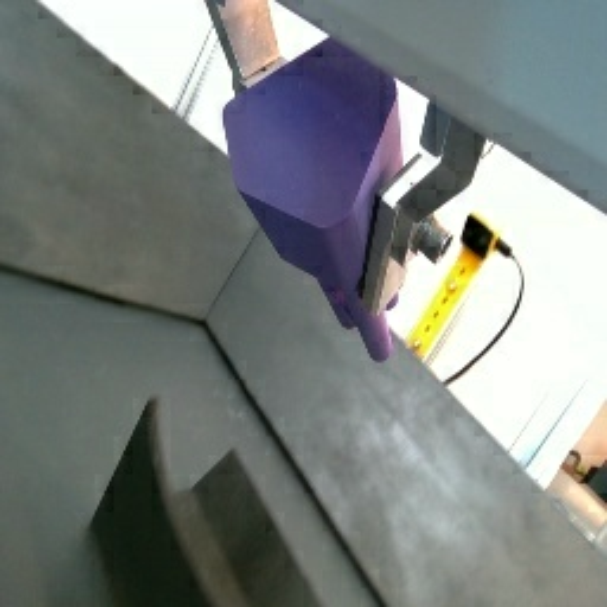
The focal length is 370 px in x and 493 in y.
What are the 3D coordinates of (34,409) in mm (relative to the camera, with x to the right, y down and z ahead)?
(-182, 54, 255)

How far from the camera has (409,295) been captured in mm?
594

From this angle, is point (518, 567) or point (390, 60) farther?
point (518, 567)

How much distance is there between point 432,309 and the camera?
545 mm

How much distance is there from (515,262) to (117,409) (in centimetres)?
49.4

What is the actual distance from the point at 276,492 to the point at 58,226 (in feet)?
0.96

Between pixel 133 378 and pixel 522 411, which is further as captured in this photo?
pixel 522 411

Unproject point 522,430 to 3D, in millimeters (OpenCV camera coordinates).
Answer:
(298, 123, 485)

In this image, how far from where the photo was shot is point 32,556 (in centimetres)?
19.4

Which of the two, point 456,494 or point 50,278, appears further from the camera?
point 456,494

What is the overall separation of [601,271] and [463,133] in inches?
20.76

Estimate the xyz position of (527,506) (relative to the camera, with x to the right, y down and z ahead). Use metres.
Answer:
(0.245, 0.159, 0.390)

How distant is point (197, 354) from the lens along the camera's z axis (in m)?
0.46

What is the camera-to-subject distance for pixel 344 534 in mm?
370

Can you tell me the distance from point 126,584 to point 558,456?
0.49 meters

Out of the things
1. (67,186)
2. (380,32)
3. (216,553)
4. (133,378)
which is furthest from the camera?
(67,186)

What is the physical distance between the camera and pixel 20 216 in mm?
337

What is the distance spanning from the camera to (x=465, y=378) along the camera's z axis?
1.789 ft

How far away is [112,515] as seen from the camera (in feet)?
0.71

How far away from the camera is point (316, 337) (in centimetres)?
50.2

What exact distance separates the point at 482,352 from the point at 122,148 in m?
0.52

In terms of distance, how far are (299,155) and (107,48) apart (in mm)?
935

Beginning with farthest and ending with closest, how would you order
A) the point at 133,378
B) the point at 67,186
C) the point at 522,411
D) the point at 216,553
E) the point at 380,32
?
1. the point at 522,411
2. the point at 67,186
3. the point at 133,378
4. the point at 216,553
5. the point at 380,32
